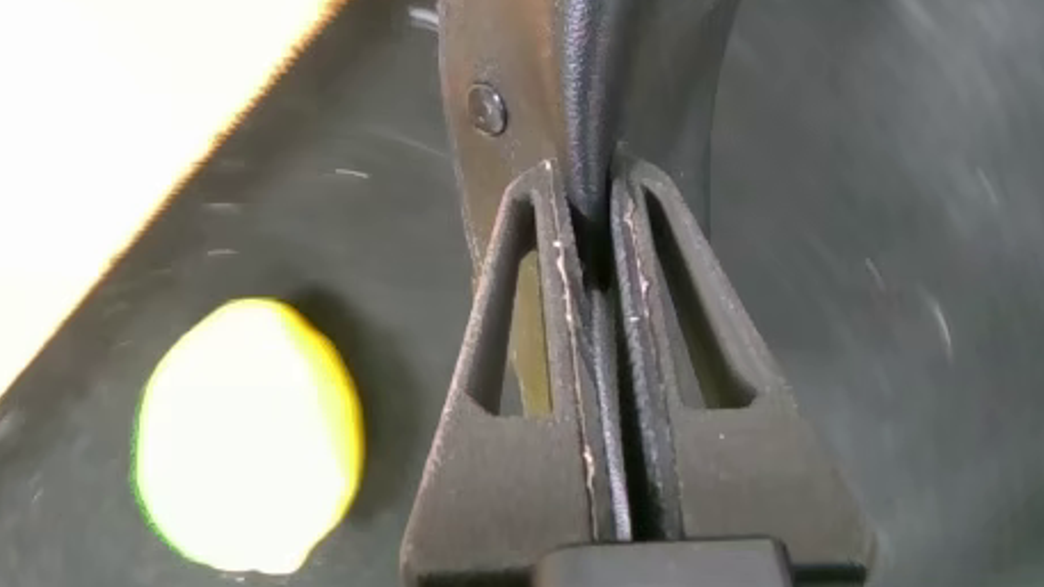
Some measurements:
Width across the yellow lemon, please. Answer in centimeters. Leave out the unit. 8.0
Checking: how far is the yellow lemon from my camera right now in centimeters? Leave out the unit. 22.9
